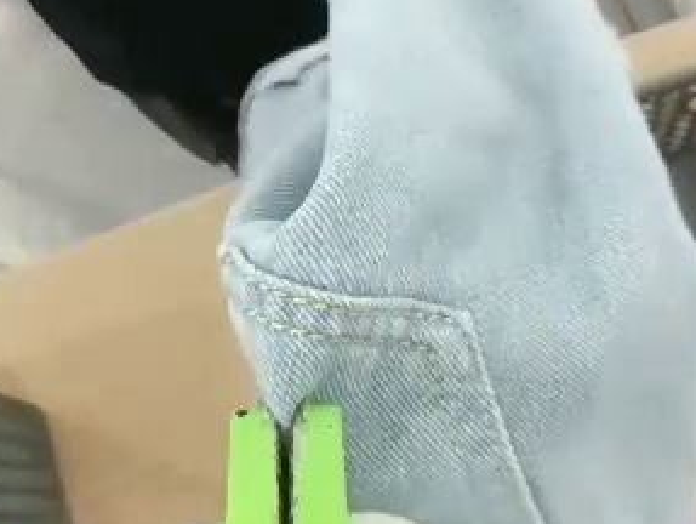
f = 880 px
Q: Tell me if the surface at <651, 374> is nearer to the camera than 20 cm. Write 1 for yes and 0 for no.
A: 1
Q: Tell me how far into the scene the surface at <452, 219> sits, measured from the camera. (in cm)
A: The depth of the surface at <452, 219> is 14.8 cm.
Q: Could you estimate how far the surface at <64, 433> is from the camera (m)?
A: The surface at <64, 433> lies at roughly 0.610 m from the camera.
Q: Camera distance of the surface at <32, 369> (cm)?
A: From the viewpoint of this photo, the surface at <32, 369> is 62.5 cm away.
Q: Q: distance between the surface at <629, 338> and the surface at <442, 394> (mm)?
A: In the real scene, the surface at <629, 338> and the surface at <442, 394> are separated by 37 mm, point to point.
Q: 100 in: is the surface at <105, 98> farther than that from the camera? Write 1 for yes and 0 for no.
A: 0
